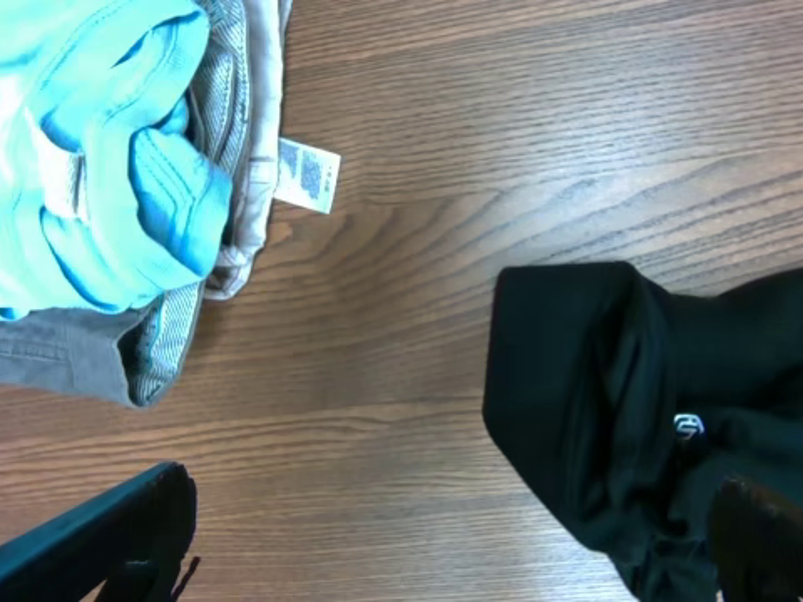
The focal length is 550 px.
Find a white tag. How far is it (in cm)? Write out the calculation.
Location: (310, 166)
Edges: (296, 205), (313, 147)
Size in pixels = √((313 - 296)² + (205 - 147)²) = 60 px
Actual size ≈ 3.6 cm
Distance = focal length × actual size / size in pixels = 550 × 3.6 / 60 = 33.0 cm
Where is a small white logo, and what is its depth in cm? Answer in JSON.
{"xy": [690, 425], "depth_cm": 26.9}
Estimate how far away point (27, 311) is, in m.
0.272
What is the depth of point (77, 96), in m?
0.224
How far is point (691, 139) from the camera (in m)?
0.315
